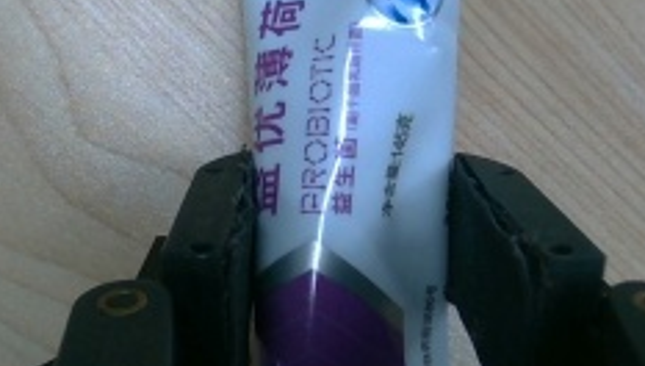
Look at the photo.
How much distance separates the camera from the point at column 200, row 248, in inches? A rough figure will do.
3 in

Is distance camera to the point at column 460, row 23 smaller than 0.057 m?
no

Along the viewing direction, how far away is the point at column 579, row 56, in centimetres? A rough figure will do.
13 cm

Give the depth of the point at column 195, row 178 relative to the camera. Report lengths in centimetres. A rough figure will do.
9 cm

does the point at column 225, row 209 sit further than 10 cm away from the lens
no

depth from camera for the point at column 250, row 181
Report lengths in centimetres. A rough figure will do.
9 cm

